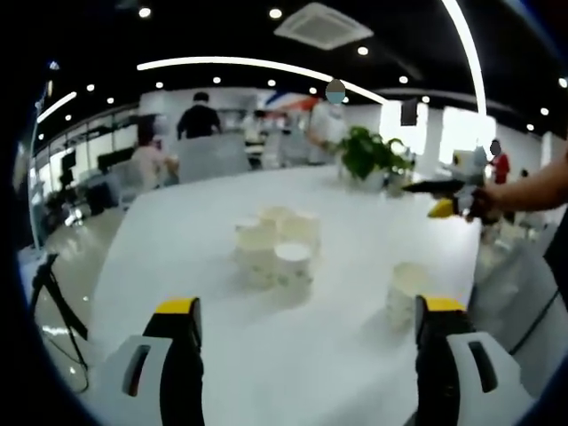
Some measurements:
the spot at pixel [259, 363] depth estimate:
6.8 inches
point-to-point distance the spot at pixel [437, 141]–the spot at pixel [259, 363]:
221.3 inches
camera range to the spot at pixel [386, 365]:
6.5 inches
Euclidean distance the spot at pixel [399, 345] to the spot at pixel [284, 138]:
112.5 inches
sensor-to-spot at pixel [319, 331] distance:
8.8 inches
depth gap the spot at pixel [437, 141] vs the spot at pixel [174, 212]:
128.0 inches
